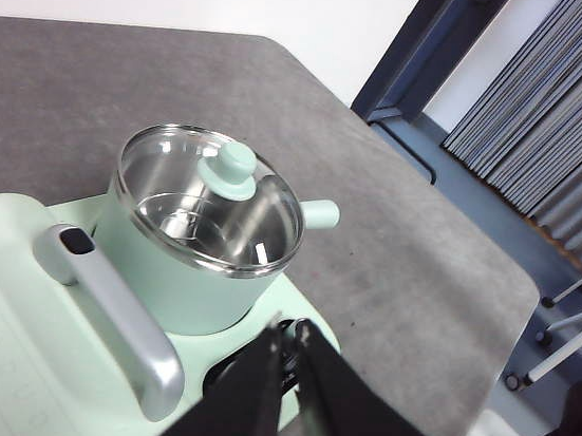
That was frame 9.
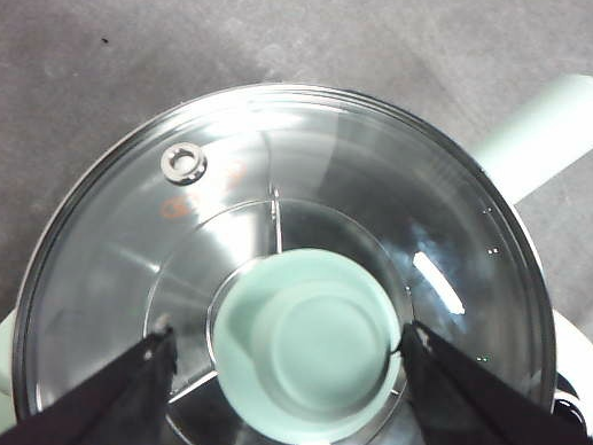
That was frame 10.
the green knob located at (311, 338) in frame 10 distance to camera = 11.2 centimeters
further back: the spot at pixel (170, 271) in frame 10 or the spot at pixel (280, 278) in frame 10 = the spot at pixel (170, 271) in frame 10
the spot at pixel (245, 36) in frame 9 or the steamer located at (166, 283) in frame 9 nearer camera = the steamer located at (166, 283) in frame 9
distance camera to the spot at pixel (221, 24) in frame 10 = 32.1 centimeters
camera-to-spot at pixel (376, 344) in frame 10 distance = 11.4 centimeters
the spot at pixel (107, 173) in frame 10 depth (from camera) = 14.9 centimeters
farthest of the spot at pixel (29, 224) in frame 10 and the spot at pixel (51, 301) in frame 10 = the spot at pixel (29, 224) in frame 10
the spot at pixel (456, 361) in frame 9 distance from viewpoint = 62.6 centimeters
